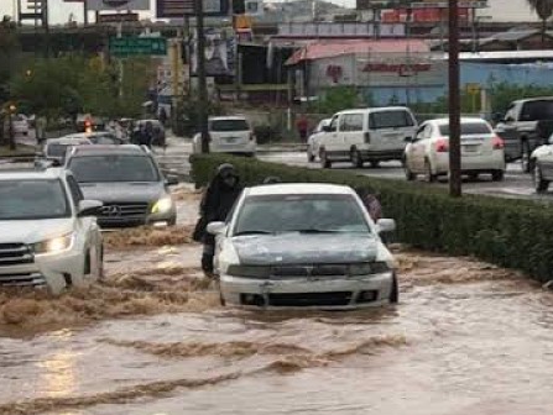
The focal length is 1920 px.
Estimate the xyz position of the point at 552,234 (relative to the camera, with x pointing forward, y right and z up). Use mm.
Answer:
(22320, 3200, -308)

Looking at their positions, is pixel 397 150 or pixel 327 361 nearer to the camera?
pixel 327 361

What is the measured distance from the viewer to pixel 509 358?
55.8ft

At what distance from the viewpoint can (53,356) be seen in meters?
17.8

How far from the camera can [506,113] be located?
53309mm

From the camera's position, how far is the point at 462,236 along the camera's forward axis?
2602 centimetres

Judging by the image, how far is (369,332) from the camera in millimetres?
18281

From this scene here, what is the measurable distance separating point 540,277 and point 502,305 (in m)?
1.77

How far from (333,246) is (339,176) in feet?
46.1

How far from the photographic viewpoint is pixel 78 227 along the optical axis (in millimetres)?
20916

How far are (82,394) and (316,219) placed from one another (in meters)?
5.07

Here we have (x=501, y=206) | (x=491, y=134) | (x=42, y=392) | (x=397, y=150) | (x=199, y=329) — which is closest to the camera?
(x=42, y=392)

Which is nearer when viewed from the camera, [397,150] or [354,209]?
[354,209]

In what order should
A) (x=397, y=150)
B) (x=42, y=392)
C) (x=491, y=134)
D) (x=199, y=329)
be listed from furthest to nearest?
(x=397, y=150) → (x=491, y=134) → (x=199, y=329) → (x=42, y=392)

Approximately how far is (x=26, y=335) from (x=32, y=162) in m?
6.02

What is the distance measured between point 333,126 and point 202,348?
39142 millimetres

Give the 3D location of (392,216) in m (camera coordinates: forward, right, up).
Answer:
(29.32, 1.77, -0.14)

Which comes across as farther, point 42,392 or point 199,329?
point 199,329

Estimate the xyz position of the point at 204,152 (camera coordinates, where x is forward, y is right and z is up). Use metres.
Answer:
(54.58, -2.03, 1.56)

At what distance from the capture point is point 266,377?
1615 cm

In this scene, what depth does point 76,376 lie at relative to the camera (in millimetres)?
16499

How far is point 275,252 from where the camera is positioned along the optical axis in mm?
18824

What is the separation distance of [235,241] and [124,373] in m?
3.05
